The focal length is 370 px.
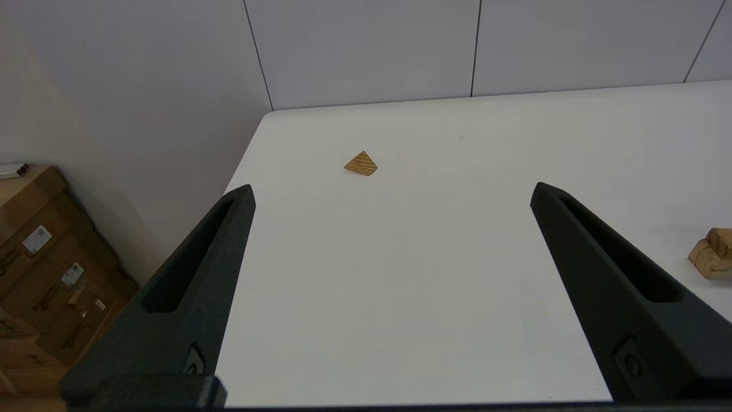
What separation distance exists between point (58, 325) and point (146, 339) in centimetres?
118.8

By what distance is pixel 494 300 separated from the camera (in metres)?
0.37

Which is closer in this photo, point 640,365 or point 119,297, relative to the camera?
point 640,365

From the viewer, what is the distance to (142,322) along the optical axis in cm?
7.0

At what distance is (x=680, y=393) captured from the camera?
0.213 ft

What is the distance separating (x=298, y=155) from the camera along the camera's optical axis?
1.994 feet

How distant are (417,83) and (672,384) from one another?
27.60 inches

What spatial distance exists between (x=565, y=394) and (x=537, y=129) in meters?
0.44

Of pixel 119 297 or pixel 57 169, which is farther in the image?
pixel 119 297

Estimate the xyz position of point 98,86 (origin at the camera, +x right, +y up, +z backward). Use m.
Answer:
(-0.547, 0.249, -0.730)

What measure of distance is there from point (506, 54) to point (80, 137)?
92.4 centimetres

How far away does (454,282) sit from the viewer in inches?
15.46

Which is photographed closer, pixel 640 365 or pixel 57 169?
pixel 640 365

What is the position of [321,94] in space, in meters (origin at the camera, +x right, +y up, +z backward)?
(-0.099, 0.230, -0.727)

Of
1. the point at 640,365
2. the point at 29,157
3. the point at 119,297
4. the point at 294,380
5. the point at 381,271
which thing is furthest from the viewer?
the point at 119,297

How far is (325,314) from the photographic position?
1.228ft

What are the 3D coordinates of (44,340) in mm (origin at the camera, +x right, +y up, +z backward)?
(-806, -320, -902)

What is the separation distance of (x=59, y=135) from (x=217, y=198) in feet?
1.19

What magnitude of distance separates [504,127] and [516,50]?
0.16 metres

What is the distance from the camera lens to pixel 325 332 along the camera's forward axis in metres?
0.36

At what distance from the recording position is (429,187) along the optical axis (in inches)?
20.38

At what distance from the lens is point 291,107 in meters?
0.75

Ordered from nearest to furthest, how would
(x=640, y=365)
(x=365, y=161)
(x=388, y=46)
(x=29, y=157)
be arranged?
(x=640, y=365), (x=365, y=161), (x=388, y=46), (x=29, y=157)
